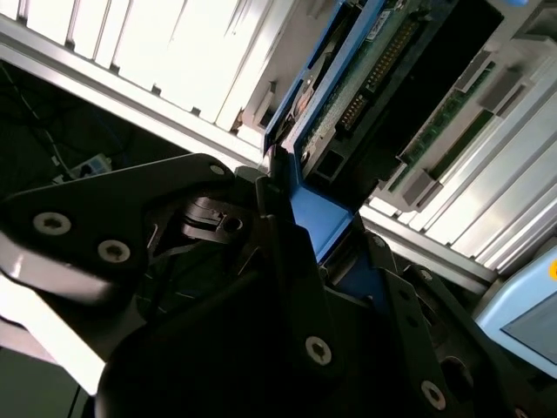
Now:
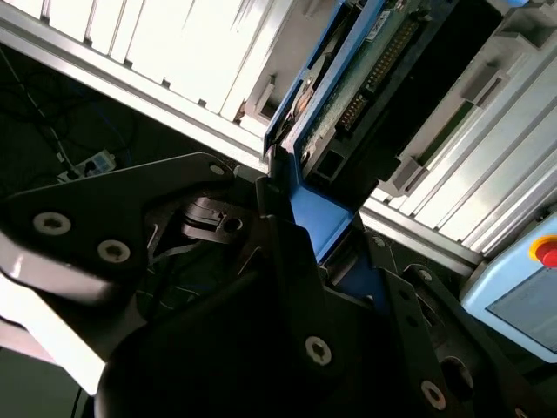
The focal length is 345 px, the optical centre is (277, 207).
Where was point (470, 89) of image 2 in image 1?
[489, 96]
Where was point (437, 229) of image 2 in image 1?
[449, 245]
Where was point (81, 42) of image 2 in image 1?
[62, 45]
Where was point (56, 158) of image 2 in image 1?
[51, 162]
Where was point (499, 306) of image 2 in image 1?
[515, 327]
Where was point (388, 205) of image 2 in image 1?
[397, 219]
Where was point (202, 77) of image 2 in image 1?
[195, 83]
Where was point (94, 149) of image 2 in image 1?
[90, 152]
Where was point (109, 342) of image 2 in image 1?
on the gripper
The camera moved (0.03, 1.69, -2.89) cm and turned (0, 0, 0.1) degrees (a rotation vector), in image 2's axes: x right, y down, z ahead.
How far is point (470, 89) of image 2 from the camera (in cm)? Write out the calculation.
Same point in image 1: (489, 96)
Lens distortion: small
Without the rotation = (489, 96) rotated by (0, 0, -0.1) degrees = (489, 96)
Shift in x = 489 - 470 = 19 px
Pixels from centre = 489 - 277 = 212 px
Depth = (focal length * move right - pixels from centre * move ahead) / shift = (345 * 0.03 - 212 * (-2.89)) / 19 = (10.35 - (-612.68)) / 19 = 623.03 / 19 = 32.8 cm
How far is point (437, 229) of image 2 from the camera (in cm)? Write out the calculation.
Same point in image 1: (449, 245)
Lens distortion: small
Without the rotation = (449, 245) rotated by (0, 0, -0.1) degrees = (449, 245)
Shift in y = 245 - 229 = 16 px
Pixels from centre = 245 - 207 = 38 px
Depth = (focal length * move down - pixels from centre * move ahead) / shift = (345 * 1.69 - 38 * (-2.89)) / 16 = (583.05 - (-109.82)) / 16 = 692.87 / 16 = 43.3 cm
